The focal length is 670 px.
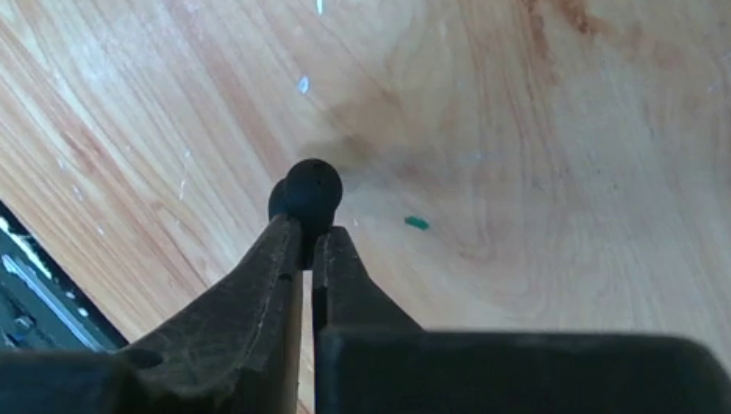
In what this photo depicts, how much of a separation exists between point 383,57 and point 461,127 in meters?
0.02

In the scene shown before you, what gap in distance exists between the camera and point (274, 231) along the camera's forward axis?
0.449ft

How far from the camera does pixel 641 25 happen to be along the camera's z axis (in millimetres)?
113

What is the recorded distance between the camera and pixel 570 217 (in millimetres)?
147

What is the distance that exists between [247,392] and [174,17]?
11.0 centimetres

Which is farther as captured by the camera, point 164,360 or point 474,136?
point 474,136

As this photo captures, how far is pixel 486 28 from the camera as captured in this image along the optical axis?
0.404ft

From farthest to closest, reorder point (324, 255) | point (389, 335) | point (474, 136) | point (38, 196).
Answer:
point (38, 196)
point (474, 136)
point (324, 255)
point (389, 335)

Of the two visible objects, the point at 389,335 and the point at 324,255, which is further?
the point at 324,255

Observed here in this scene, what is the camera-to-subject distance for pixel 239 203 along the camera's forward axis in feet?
0.61

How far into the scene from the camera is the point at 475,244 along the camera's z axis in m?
0.16

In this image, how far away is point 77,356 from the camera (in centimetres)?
3.4

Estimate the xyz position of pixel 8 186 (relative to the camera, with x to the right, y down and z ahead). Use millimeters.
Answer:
(-123, -7, 225)

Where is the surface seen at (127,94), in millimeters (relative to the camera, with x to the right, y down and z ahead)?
(-62, -29, 171)

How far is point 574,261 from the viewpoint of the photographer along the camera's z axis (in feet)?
0.51

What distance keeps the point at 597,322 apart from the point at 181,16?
0.12 metres

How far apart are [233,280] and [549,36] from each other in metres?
0.07

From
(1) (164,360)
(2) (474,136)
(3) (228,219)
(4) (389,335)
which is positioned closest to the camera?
(4) (389,335)

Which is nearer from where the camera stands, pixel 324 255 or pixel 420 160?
pixel 324 255

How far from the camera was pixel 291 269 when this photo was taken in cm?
11.6

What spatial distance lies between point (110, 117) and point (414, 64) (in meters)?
0.09

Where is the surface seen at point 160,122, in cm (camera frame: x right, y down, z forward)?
(-5.4, -2.2, 17.4)

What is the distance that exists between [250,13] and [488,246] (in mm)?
77
